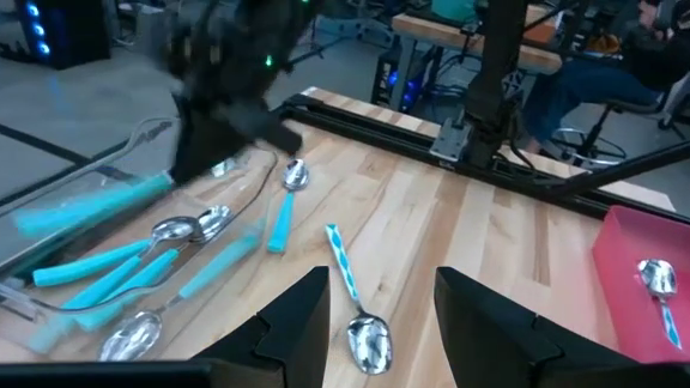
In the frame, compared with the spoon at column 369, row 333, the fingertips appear higher.
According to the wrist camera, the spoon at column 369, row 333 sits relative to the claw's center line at 17.4 cm down.
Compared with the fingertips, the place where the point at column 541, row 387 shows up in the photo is lower.
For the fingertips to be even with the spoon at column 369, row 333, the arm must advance 21.1 cm.
